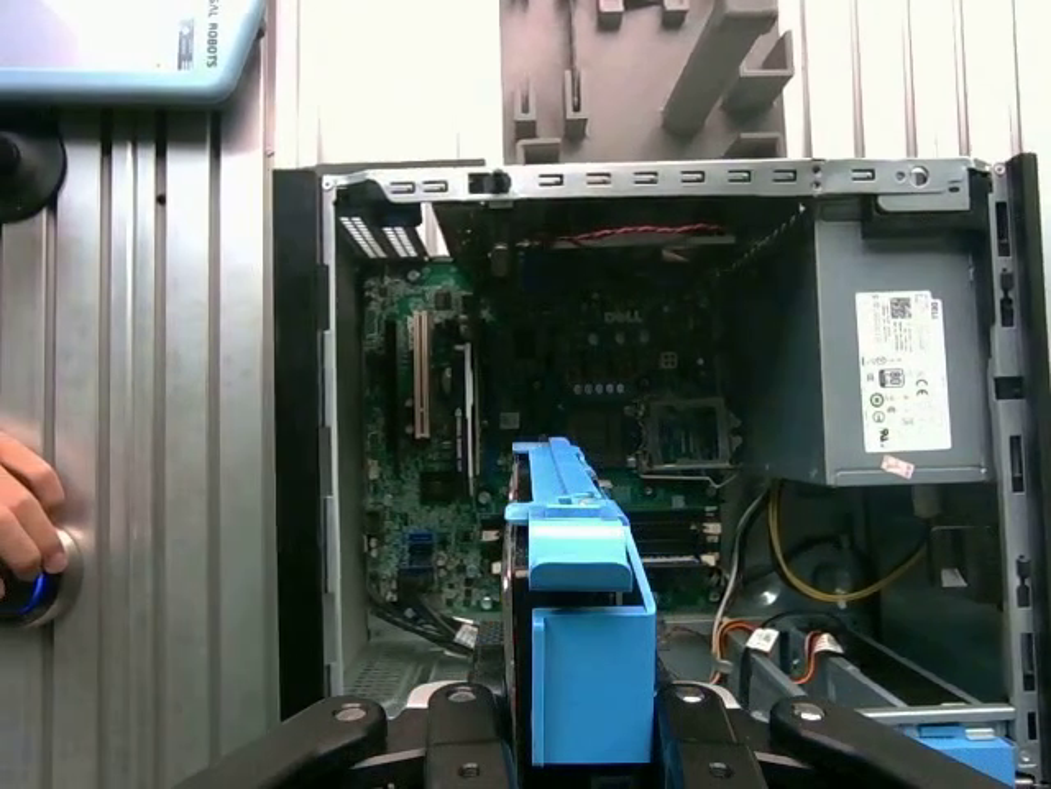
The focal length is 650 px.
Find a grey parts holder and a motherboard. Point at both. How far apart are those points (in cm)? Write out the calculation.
Grey parts holder: pixel (611, 81), depth ~ 47.4 cm
Motherboard: pixel (531, 349), depth ~ 45.3 cm
Difference in the image plane ~ 20.7 cm
Depth difference = 47.4 - 45.3 = 2.1 cm
Straight-line distance = sqrt(difference in the image plane**2 + depth difference**2) = sqrt(20.7**2 + 2.1**2) = 20.8 cm
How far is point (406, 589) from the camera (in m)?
0.401
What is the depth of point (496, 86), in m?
0.480
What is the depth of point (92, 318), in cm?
47.0
